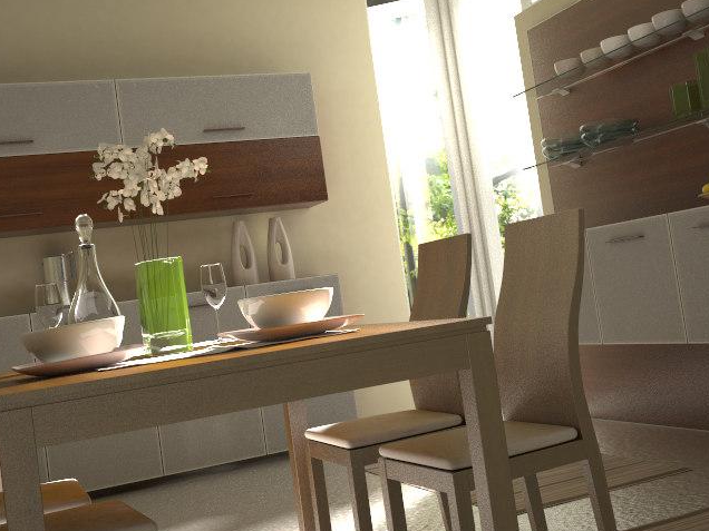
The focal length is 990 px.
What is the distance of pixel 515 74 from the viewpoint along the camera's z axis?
611 cm

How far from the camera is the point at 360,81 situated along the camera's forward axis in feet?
21.1

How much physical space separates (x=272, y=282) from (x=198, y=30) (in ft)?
5.38

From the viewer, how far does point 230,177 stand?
5706 millimetres

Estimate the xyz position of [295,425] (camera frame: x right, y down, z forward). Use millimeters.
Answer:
(-194, 535, 3341)

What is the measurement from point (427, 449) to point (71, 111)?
366cm

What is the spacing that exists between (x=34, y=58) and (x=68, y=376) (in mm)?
4042

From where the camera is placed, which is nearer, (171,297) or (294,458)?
(171,297)

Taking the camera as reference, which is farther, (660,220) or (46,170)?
(46,170)

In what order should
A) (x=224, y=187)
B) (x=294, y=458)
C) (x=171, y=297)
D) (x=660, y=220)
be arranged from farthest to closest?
(x=224, y=187), (x=660, y=220), (x=294, y=458), (x=171, y=297)

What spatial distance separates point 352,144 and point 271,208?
785 millimetres

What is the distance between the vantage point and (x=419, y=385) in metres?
3.26

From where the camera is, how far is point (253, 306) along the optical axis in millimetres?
2341

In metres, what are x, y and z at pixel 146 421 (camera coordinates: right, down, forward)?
(-0.38, 0.29, 1.84)

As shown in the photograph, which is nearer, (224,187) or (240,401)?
(240,401)

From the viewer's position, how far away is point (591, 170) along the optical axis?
5.25 m

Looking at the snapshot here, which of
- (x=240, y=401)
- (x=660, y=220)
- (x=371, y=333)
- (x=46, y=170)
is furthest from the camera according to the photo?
(x=46, y=170)

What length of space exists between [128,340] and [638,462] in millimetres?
2762

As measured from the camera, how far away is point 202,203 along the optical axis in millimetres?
5635

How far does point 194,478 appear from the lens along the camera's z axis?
18.2 ft

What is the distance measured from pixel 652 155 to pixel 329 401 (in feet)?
7.67

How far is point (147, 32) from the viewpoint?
594 cm

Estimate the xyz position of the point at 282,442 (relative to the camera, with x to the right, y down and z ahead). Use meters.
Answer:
(-0.41, 1.01, 5.70)
